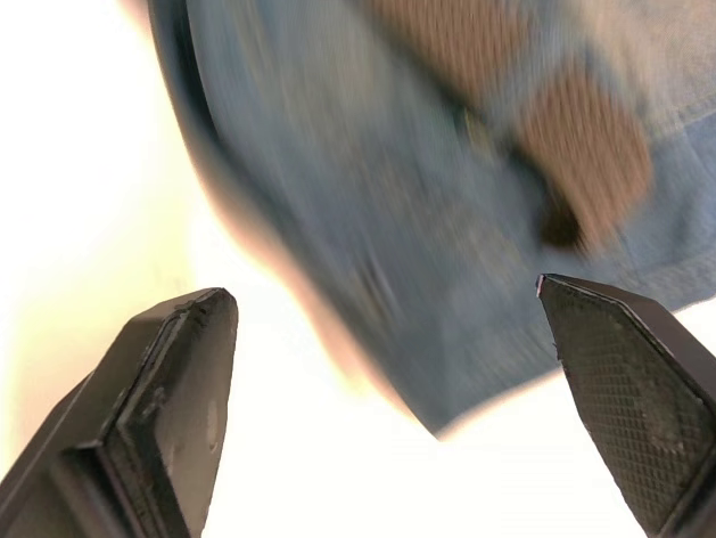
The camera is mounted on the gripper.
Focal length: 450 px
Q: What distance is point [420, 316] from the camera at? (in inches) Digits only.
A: 5.4
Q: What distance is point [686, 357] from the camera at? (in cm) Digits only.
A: 6.3
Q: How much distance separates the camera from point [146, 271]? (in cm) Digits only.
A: 12.4
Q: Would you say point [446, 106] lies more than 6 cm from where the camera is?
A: Yes
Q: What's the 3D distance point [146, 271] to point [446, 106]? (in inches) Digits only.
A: 4.1
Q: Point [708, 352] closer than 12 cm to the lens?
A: Yes
